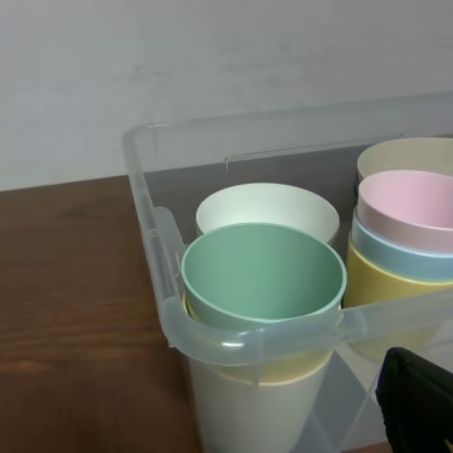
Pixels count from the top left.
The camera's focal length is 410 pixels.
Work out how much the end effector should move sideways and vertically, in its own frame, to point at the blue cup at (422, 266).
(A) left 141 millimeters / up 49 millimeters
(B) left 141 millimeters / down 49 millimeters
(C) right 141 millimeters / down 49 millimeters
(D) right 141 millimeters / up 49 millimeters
C

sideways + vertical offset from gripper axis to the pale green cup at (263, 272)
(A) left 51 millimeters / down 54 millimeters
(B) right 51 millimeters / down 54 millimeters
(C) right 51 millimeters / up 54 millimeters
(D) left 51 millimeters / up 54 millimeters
B

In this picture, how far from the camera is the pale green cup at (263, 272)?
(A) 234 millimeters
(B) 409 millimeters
A

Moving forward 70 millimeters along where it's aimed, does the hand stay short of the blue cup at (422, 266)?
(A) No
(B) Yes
B

